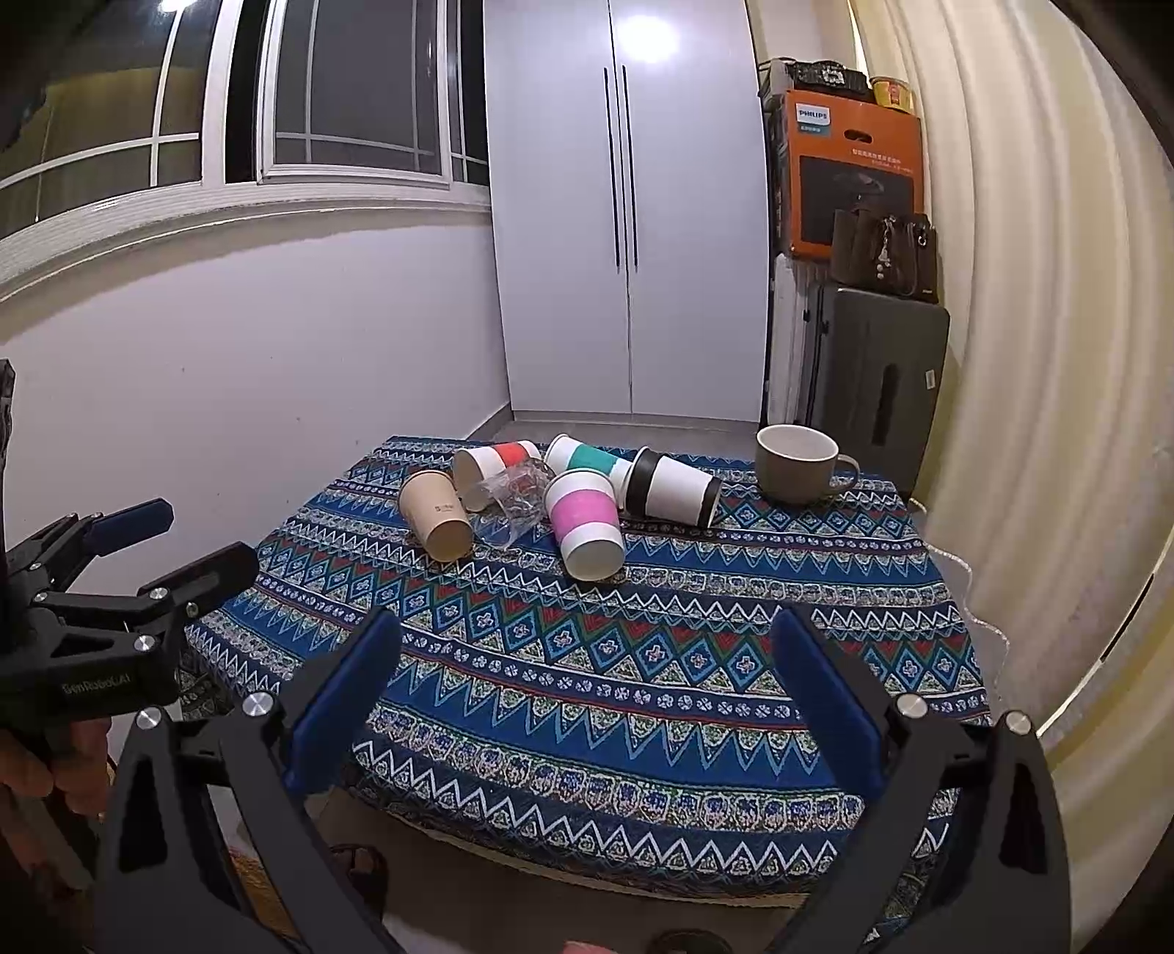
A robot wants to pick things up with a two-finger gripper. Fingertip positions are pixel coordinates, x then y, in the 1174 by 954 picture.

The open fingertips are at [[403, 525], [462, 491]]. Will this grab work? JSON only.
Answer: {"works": true}

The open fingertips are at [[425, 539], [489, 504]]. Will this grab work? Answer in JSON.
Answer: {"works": false, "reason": "slips"}

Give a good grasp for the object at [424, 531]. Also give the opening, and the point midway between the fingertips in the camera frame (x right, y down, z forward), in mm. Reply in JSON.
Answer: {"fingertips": [[401, 528], [469, 506]], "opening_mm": 78, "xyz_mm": [-153, 31, 454]}

